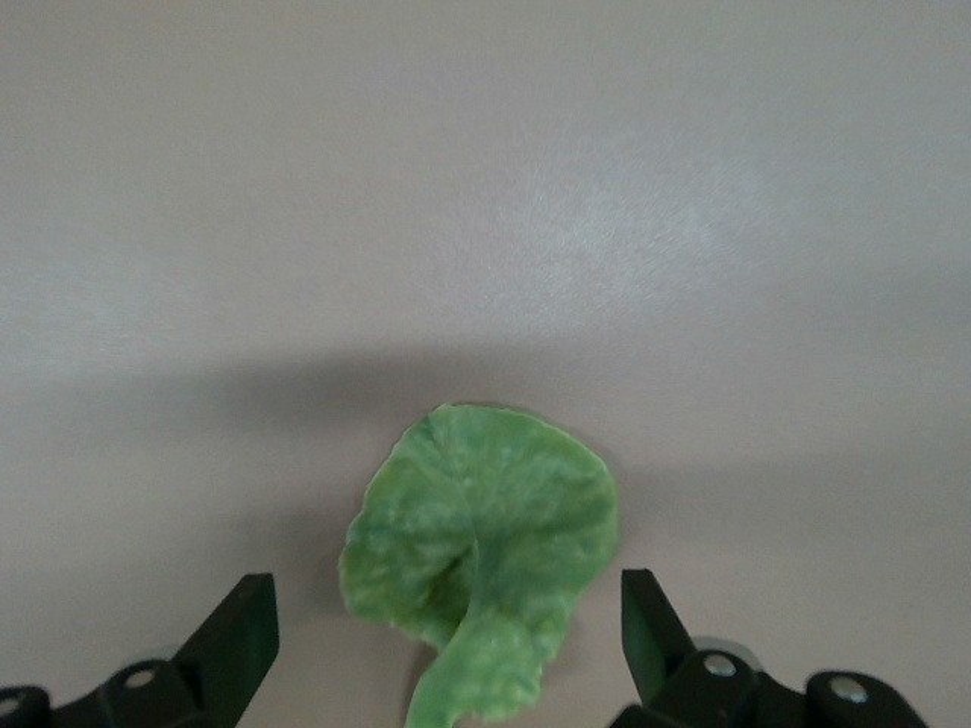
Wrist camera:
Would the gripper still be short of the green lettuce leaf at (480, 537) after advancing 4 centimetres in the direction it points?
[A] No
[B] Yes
[B] Yes
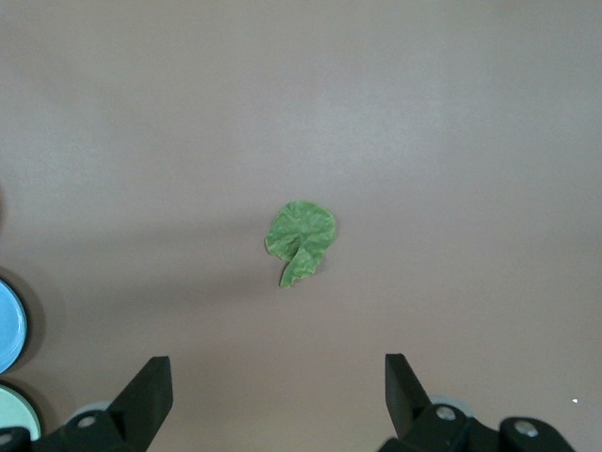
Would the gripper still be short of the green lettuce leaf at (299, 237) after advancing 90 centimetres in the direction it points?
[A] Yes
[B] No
[B] No
